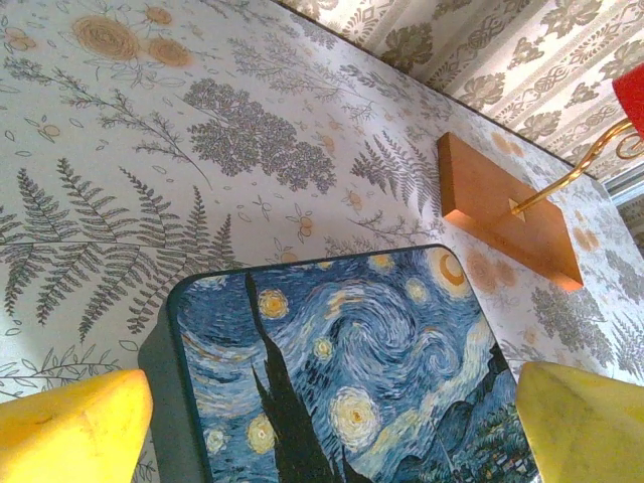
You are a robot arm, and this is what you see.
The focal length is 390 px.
Query: Seen from the camera, which is farther off, the blue swirl-painted tin located at (342, 353) or pixel (519, 202)?
Result: pixel (519, 202)
Query: From this vantage point, how far off is pixel (326, 158)? Give it in inches. No need to be exact.
Result: 13
Query: Which is farther away in this picture, pixel (240, 41) or pixel (500, 65)?
Result: pixel (500, 65)
Query: What's the camera depth reading for pixel (169, 66)? Give it in inches. No need to be exact.
Result: 11
Query: From where this photo was taken, how far away is pixel (605, 36)? Give it in inches. No need to be exact.
Result: 20
Query: Camera-to-pixel (516, 41) range? Give it in inches. No need to be exact.
Result: 19
Query: Find the real distance, not the image one, between the blue swirl-painted tin located at (342, 353) and pixel (326, 158). Give it in inches. No need to be exact.
Result: 8
